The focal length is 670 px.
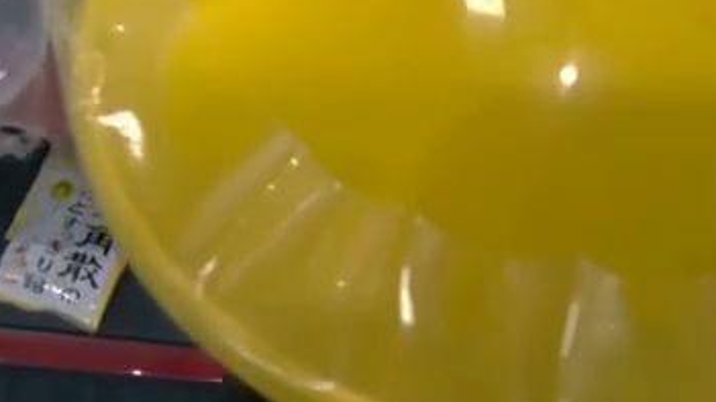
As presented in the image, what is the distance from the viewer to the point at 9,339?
74.1cm

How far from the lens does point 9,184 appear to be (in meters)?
0.824

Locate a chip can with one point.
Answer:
[539,164]

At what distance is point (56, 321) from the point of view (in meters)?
0.732

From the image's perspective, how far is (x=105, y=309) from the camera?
73.6 centimetres

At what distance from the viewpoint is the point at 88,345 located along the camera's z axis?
28.83 inches

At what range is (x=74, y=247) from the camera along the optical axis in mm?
752

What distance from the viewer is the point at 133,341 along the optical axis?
0.724m

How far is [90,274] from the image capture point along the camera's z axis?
0.740 meters
